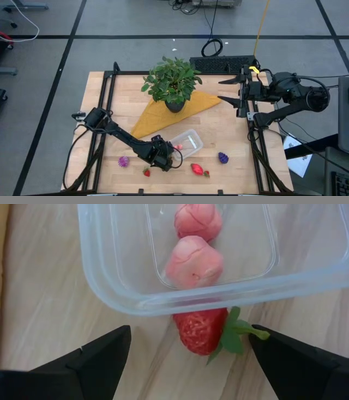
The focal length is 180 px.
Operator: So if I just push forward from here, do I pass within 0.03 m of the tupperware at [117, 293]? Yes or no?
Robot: no
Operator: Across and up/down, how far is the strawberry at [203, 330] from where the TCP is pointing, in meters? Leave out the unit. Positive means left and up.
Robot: [-0.004, +0.013]
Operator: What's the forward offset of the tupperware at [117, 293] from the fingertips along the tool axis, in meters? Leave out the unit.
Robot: 0.020
